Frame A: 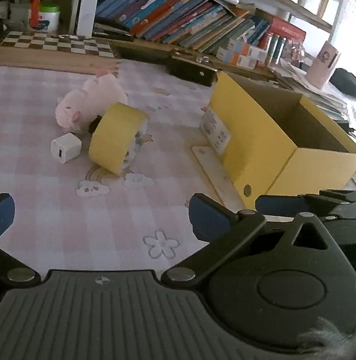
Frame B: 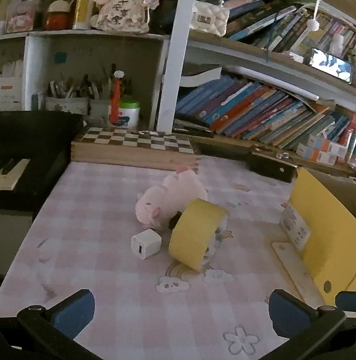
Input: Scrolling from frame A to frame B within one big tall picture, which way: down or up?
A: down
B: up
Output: B
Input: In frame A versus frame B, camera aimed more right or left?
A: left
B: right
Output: B
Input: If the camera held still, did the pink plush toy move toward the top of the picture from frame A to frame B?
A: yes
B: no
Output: B
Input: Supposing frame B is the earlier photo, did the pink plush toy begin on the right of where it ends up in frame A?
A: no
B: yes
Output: B
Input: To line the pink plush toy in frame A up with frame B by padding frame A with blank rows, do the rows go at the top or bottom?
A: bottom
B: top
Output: B
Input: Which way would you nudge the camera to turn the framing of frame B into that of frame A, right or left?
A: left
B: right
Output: B
